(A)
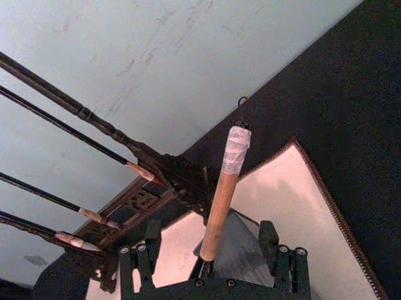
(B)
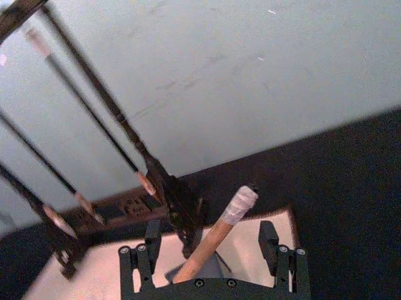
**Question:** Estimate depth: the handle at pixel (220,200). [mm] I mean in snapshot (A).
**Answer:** Roughly 182 mm.

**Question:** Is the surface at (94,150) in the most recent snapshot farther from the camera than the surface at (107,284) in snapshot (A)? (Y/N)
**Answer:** Y.

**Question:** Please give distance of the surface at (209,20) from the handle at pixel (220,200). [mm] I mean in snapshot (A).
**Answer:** Roughly 275 mm.

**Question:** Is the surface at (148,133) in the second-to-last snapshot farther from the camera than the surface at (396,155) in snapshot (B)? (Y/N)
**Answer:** Y.

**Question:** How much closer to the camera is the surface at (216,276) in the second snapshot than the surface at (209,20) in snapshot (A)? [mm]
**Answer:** 107 mm.

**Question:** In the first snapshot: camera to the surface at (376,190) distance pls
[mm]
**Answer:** Roughly 204 mm.

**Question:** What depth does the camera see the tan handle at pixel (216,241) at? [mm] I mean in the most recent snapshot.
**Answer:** Roughly 199 mm.

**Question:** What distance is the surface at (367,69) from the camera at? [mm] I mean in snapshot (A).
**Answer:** Roughly 271 mm.

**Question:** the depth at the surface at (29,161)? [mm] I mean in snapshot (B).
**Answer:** Roughly 597 mm.

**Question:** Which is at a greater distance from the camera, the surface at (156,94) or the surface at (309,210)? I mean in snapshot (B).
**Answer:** The surface at (156,94).

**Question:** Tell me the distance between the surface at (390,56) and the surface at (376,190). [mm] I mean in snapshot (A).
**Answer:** Roughly 153 mm.

